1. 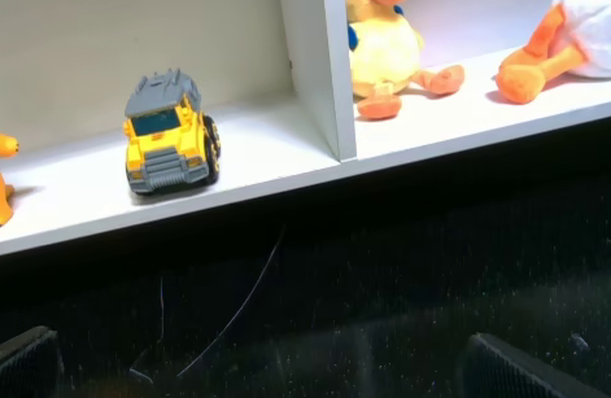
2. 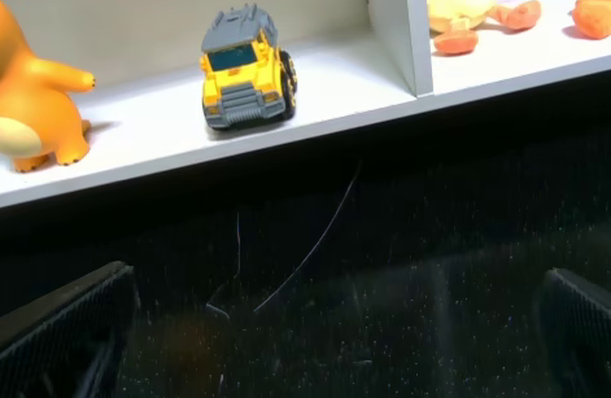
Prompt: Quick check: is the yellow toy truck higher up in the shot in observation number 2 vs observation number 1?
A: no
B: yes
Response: B: yes

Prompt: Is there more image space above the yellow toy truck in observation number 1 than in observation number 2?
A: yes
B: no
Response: A: yes

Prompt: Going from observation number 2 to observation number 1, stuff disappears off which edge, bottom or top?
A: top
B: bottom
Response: B: bottom

